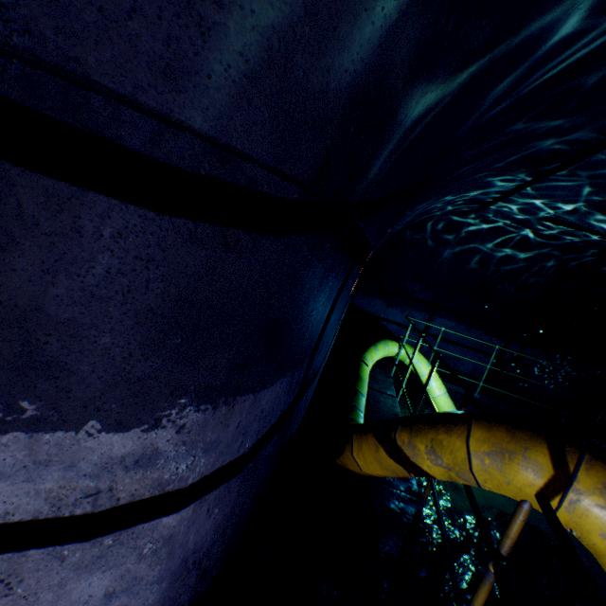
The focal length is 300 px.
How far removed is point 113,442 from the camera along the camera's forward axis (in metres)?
1.02

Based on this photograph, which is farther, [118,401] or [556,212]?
[556,212]

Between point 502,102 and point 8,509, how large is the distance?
2.86 metres

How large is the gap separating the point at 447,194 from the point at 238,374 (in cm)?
453

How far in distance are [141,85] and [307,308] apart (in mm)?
1058

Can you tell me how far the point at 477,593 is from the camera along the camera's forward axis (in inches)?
66.7

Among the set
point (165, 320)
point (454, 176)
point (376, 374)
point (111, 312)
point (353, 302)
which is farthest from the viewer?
point (353, 302)

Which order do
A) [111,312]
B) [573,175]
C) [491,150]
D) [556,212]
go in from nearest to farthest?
[111,312] → [491,150] → [573,175] → [556,212]

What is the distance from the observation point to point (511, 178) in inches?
165

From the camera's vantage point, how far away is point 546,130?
266 centimetres

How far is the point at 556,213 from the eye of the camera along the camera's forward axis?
508cm

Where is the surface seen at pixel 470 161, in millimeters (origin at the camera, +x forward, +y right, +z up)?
(2869, 1583, 1340)

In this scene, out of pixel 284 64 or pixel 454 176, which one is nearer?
pixel 284 64

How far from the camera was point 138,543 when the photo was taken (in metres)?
1.24

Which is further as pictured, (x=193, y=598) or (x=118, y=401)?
(x=193, y=598)

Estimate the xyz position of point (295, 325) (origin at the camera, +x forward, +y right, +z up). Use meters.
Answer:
(1.48, -0.03, -0.11)

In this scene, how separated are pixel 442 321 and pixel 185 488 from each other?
8453 millimetres

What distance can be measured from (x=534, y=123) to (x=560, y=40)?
1.29m

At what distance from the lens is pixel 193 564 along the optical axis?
1549 mm

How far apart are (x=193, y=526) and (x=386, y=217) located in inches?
88.3

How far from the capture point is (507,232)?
674 centimetres

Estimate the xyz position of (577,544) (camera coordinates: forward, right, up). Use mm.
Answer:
(4160, 3764, -3322)

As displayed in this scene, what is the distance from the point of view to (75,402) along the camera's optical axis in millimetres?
933
